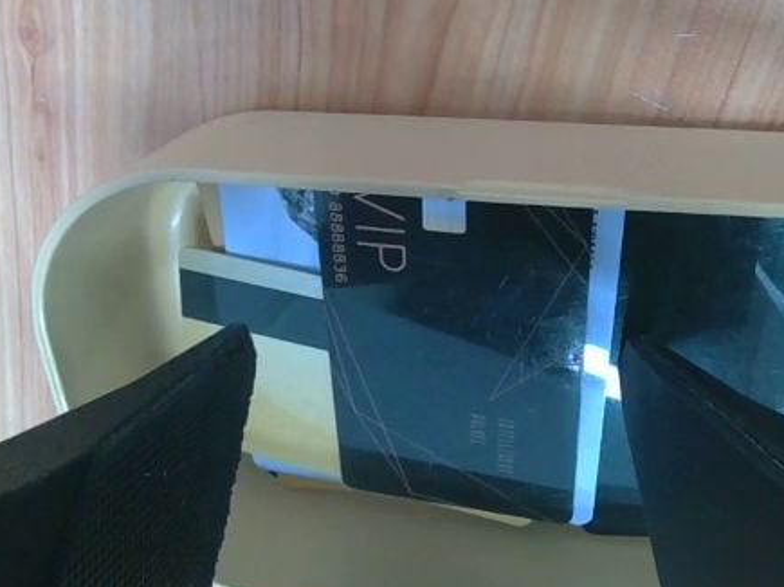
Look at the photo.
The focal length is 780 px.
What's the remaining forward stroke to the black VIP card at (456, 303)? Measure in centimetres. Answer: About 0.8 cm
